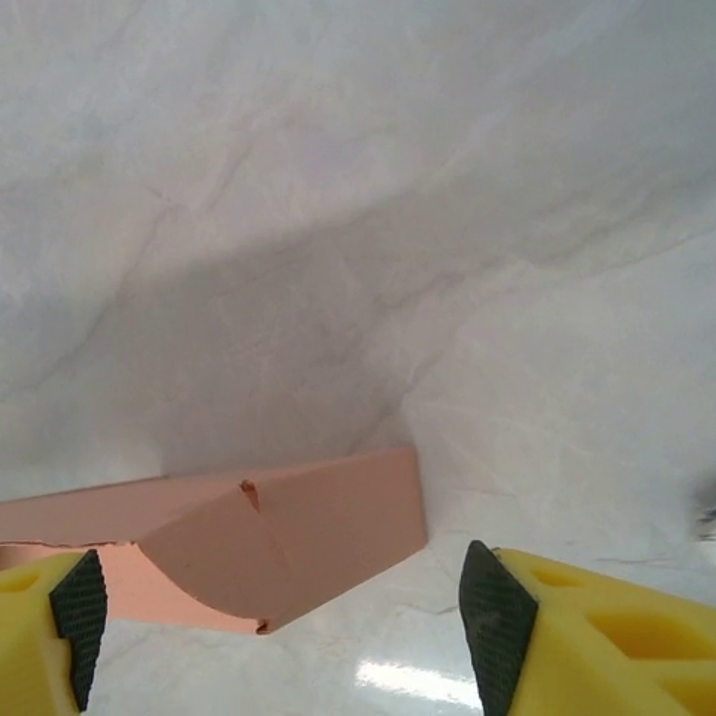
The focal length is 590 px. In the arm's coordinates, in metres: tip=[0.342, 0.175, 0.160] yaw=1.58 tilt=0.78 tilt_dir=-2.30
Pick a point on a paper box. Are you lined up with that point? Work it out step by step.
Paper box: pixel (236, 551)
Where the gripper would land if lowered vertically: (525, 466)
Offset right in the picture ~ -0.040 m
Offset up in the picture ~ -0.011 m
Picture right, in the arm's axes = (cos(yaw), sin(yaw)) = (cos(1.58), sin(1.58)) = (-0.009, 1.000)
Picture up, in the arm's axes = (-sin(yaw), cos(yaw)) = (-1.000, -0.009)
Move = offset right * picture right + offset up * picture up = -0.040 * (-0.009, 1.000) + (-0.011) * (-1.000, -0.009) = (0.011, -0.040) m
Target = tip + move = (0.342, 0.175) + (0.011, -0.040) = (0.353, 0.135) m
Distance to move = sqrt(0.011**2 + (-0.040)**2) = 0.041 m
Lined up (within 0.02 m)? 0.041 >= 0.02, so no
